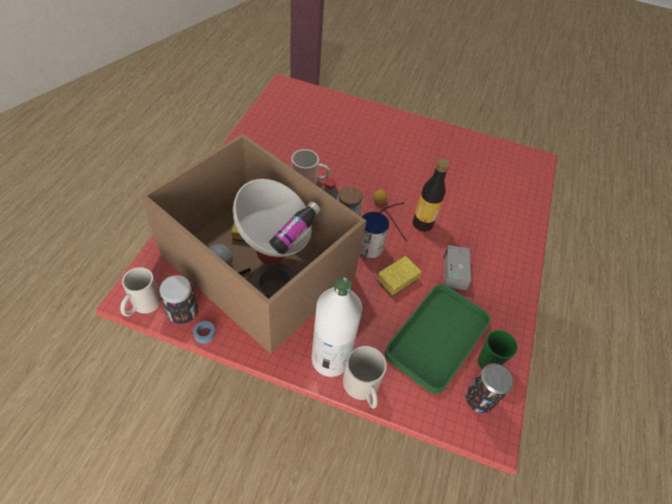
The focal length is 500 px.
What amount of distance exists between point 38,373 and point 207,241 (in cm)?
121.6

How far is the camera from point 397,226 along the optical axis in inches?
55.26

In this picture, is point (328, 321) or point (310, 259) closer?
point (328, 321)

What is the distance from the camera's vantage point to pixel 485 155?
161.0cm

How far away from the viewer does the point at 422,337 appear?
119.9 cm

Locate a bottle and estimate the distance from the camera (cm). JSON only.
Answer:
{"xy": [294, 228], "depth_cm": 111.5}

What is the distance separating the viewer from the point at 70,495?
5.791 ft

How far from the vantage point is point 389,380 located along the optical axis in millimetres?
1131

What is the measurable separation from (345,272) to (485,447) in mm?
489

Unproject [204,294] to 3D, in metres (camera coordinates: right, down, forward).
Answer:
(-0.320, 0.103, 1.225)

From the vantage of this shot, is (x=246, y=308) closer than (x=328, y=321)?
No

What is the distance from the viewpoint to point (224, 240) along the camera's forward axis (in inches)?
52.08

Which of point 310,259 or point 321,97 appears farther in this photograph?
point 321,97

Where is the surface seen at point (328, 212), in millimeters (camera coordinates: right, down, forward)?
(-19, -94, 1184)

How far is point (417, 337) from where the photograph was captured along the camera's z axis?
1.198 metres

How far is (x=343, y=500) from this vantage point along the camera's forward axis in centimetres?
182.5

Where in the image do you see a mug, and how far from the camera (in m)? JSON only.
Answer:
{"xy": [364, 370], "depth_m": 1.137}

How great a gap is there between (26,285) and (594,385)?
253.3cm

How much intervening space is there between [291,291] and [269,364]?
0.696 ft

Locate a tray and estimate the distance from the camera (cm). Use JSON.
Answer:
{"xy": [437, 338], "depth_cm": 120.1}
